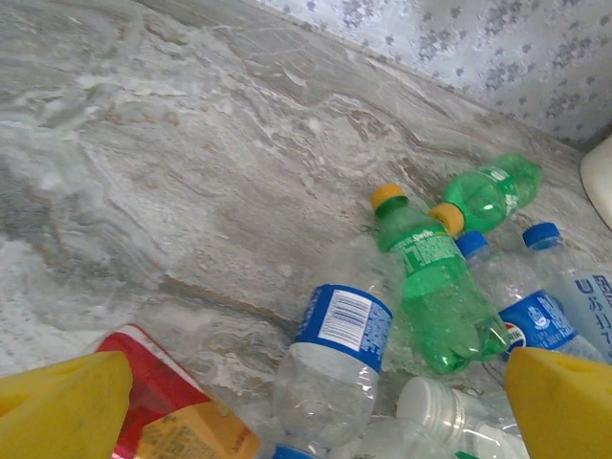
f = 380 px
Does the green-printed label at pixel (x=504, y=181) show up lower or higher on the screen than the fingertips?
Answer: higher
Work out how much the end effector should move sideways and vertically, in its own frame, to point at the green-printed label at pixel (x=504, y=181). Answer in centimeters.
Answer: 17.6 cm right; 3.7 cm down
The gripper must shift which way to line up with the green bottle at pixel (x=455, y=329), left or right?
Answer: right
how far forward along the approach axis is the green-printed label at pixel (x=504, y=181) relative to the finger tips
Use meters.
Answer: 0.266 m
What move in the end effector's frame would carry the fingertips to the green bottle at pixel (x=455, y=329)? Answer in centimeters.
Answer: 9.4 cm right; 9.6 cm down; 13.0 cm forward
